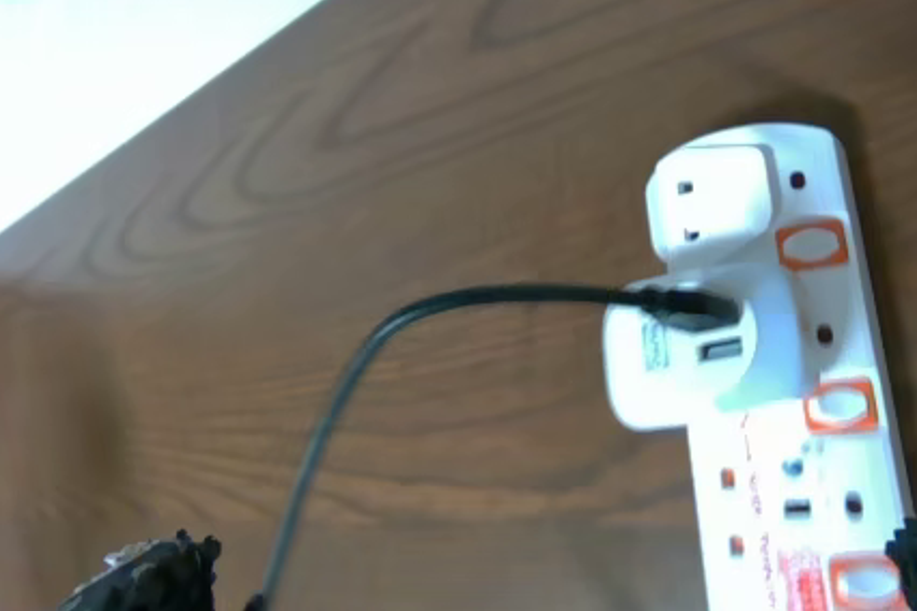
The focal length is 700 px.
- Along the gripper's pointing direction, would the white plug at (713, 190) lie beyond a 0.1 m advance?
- yes
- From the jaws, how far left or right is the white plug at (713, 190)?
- For the fingers to line up with the white plug at (713, 190), the hand should shift 0.064 m to the right.
